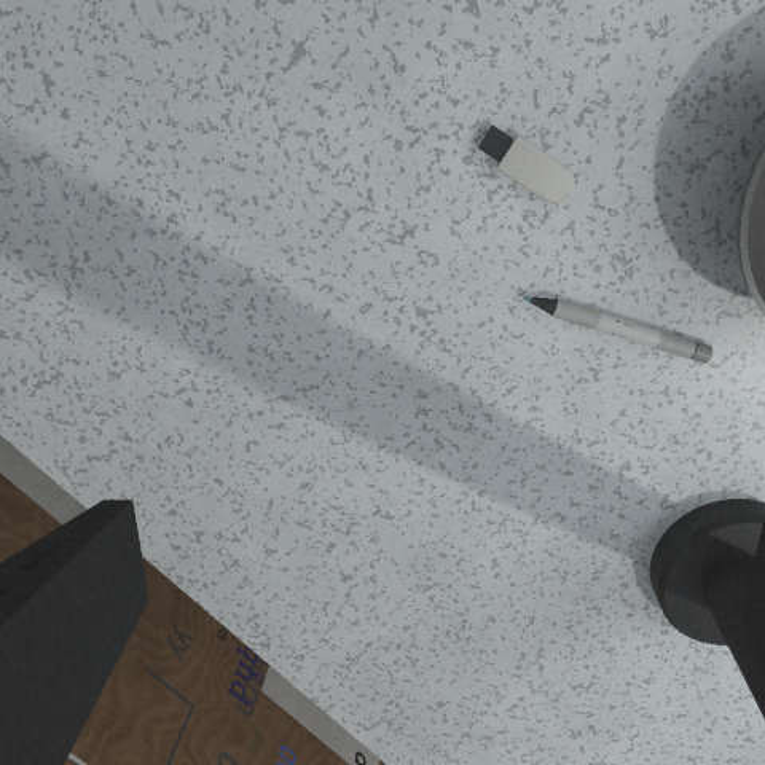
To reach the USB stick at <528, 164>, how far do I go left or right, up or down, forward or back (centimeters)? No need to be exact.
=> right: 3, then up: 3, then forward: 25
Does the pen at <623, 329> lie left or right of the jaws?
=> right
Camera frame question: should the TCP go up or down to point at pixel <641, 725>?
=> down
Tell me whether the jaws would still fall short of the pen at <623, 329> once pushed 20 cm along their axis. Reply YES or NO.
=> YES
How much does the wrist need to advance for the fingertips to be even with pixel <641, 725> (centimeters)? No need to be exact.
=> 26
